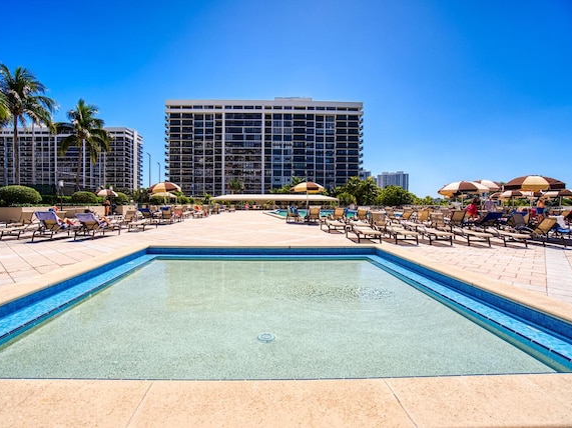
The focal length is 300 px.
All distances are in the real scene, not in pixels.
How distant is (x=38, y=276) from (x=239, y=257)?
159 inches

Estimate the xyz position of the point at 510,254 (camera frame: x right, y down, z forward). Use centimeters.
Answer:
(549, 100, 748)

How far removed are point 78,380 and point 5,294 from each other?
2556mm

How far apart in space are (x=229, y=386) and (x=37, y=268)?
5.40 m

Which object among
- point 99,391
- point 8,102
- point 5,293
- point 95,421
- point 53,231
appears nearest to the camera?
point 95,421

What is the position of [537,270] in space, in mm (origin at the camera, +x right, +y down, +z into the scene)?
(4718, 1067, 5755)

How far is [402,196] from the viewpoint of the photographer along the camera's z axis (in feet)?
133

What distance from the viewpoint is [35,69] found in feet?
65.6

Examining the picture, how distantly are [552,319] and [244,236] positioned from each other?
838 centimetres

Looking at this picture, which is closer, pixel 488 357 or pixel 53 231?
pixel 488 357

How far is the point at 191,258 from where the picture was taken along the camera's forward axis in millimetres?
7304

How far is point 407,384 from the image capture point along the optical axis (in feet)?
6.63

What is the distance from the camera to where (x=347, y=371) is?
107 inches

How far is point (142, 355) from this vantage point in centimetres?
285

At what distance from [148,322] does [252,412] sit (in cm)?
251

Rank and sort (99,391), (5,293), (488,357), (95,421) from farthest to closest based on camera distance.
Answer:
(5,293) > (488,357) > (99,391) > (95,421)

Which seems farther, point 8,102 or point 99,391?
point 8,102

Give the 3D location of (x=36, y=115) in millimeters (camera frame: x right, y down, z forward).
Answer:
(-17323, -6837, 19797)

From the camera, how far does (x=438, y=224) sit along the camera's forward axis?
12.0 meters

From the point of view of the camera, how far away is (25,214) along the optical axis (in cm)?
1336

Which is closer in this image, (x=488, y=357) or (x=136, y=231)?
(x=488, y=357)

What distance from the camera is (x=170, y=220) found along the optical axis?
16.0 meters

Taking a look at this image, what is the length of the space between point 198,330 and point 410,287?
148 inches
